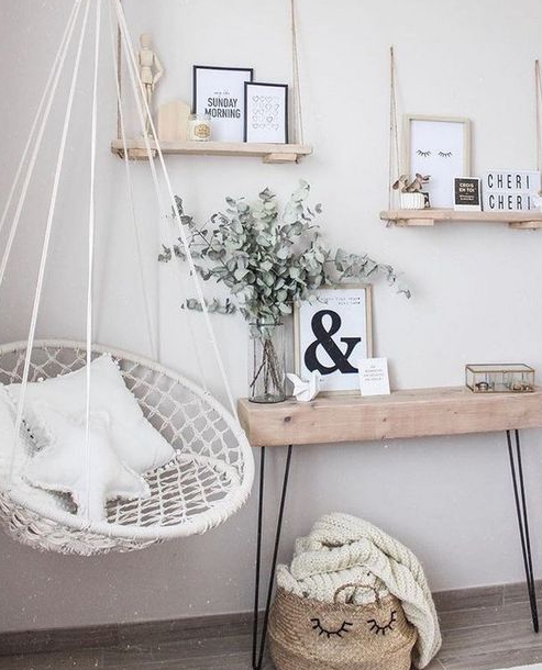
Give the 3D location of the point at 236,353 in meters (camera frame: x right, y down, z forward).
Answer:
(-0.11, 0.06, 2.46)

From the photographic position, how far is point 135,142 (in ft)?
7.30

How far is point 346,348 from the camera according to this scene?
250 centimetres

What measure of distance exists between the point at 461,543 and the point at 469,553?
52 millimetres

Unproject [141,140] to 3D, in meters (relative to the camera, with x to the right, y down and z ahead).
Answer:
(-0.39, -0.58, 2.24)

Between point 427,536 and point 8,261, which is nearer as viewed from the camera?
point 8,261

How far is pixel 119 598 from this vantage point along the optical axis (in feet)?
7.96

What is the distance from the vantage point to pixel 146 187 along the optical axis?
236 centimetres

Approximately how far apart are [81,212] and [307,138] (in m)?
0.76

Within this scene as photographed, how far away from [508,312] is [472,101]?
2.45 feet

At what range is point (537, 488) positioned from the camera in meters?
2.76

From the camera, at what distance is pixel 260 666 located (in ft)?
7.54

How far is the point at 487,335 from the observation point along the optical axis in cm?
267

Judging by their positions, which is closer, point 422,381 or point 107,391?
point 107,391

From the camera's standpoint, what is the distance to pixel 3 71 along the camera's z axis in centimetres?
223

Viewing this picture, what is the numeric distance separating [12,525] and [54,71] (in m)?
1.30

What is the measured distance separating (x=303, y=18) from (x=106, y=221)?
0.92 m

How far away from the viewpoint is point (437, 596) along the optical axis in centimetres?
266

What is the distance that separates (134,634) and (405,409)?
44.2 inches

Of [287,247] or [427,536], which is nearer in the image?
[287,247]

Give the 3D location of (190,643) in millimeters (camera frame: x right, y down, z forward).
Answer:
(-257, 986, 2431)
